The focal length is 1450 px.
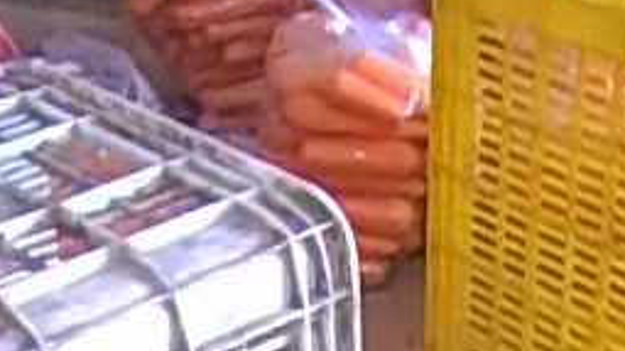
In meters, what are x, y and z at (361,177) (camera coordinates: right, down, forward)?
(0.059, 0.003, 1.743)

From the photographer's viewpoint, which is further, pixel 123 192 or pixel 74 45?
pixel 74 45

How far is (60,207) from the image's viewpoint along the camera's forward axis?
83.8 centimetres

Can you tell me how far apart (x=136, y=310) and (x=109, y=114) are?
0.837 feet

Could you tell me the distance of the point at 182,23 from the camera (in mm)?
2222

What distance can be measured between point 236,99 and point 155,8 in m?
0.210

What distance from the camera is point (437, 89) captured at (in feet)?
4.517

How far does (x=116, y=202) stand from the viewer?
2.847 feet

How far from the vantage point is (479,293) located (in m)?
1.403

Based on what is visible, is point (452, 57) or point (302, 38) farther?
point (302, 38)

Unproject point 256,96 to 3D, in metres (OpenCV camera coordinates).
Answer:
(-0.080, -0.111, 2.074)

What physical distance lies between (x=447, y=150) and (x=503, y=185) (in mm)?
69

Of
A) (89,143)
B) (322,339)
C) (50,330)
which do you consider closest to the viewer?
(50,330)

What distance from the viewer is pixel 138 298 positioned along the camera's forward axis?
0.780 meters

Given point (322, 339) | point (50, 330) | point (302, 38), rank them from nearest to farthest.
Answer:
1. point (50, 330)
2. point (322, 339)
3. point (302, 38)

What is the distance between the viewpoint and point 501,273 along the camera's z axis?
1.363m

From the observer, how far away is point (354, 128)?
1.733 m

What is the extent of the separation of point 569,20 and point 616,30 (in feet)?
0.128

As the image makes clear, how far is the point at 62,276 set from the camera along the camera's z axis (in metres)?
0.789

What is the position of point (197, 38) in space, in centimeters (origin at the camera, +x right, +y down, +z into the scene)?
(-17.2, -20.5, 218.9)

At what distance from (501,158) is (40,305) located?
0.672 meters

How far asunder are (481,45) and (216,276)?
550 mm

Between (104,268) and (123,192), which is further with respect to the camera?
(123,192)
